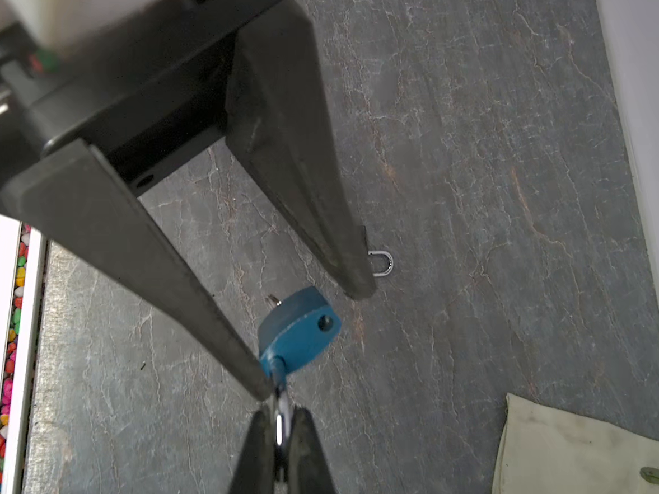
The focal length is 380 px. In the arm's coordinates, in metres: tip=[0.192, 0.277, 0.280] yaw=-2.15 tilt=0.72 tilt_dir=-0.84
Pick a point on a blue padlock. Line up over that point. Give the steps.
Blue padlock: pixel (298, 329)
Where the gripper would land: (272, 432)
Gap right in the picture ≈ 0.008 m
Gap up in the picture ≈ 0.023 m
Picture right, in the arm's axes = (cos(yaw), sin(yaw)) = (cos(-2.15), sin(-2.15)) = (-0.547, -0.837)
Picture up, in the arm's axes = (-sin(yaw), cos(yaw)) = (0.837, -0.547)
Move = gap right · picture right + gap up · picture up = 0.008 · (-0.547, -0.837) + 0.023 · (0.837, -0.547) = (0.015, -0.019) m
New position = tip + move = (0.192, 0.277) + (0.015, -0.019) = (0.207, 0.258) m
Distance to move = √(0.015² + (-0.019)²) = 0.024 m
Already lined up (within 0.02 m)? 0.024 ≥ 0.02, so no
